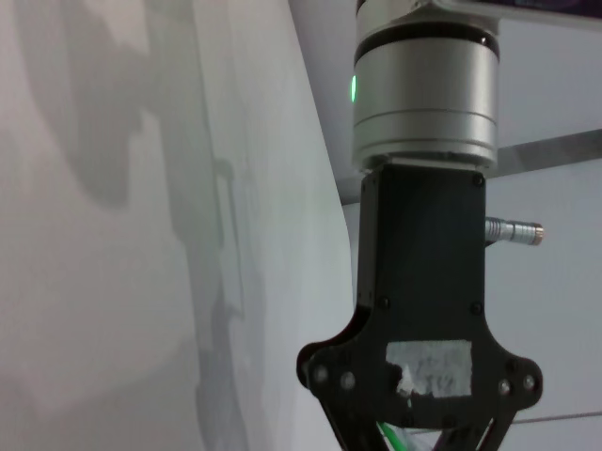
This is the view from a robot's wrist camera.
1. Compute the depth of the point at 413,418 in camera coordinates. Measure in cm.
About 17.3 cm.
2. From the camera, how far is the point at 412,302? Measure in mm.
About 178 mm from the camera.
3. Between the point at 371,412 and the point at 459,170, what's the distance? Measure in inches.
The distance is about 3.2 in.
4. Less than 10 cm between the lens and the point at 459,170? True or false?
False.
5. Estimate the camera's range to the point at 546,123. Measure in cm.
Around 81.2 cm.
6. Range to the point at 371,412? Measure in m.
It's about 0.173 m away.
